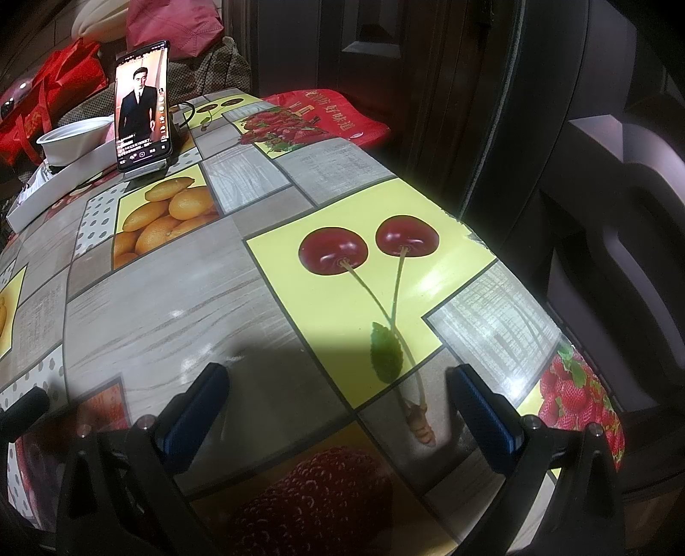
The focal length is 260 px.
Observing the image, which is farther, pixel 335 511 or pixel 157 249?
pixel 157 249

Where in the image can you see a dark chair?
[621,223]

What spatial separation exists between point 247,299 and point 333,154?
0.15m

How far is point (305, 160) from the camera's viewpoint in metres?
0.21

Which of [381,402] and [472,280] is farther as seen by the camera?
[472,280]

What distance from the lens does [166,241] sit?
161 mm

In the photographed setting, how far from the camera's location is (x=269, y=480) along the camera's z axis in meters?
0.09

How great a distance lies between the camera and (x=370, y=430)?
99 millimetres

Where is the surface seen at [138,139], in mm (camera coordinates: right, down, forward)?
(-224, -168, 194)

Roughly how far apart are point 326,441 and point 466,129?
0.32m

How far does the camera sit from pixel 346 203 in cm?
17.8

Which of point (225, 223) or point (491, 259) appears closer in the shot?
point (491, 259)

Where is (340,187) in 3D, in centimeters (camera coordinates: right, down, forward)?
(0.1, -7.7, 18.8)

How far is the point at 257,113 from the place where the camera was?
0.938 feet

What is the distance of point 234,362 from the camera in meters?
0.12

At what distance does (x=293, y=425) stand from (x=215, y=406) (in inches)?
1.32

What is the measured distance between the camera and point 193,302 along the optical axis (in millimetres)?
133

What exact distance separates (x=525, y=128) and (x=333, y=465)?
15.24 inches
